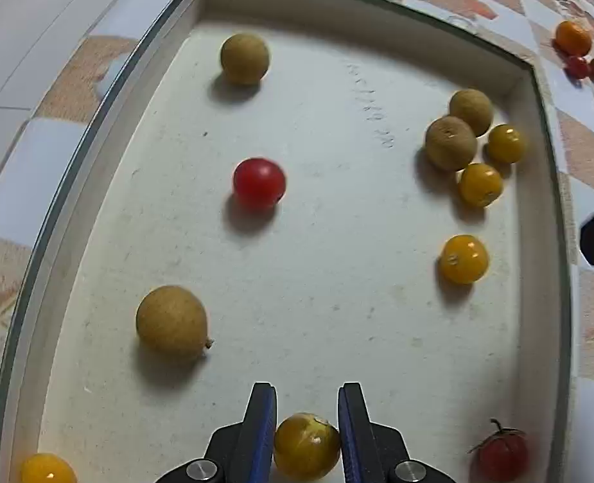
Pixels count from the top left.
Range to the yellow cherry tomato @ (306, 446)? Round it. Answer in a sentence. It's 4 inches away.
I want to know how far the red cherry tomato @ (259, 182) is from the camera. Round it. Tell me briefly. Estimated at 6 inches.
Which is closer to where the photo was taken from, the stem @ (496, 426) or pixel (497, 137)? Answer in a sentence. The stem @ (496, 426) is nearer.
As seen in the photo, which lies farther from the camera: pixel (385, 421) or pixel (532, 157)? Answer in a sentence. That's pixel (532, 157).
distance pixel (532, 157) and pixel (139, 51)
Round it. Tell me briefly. Around 8 inches, point to point.
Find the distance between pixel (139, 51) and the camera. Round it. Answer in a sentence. The camera is 6 inches from pixel (139, 51).
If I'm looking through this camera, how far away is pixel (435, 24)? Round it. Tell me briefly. About 8 inches from the camera.
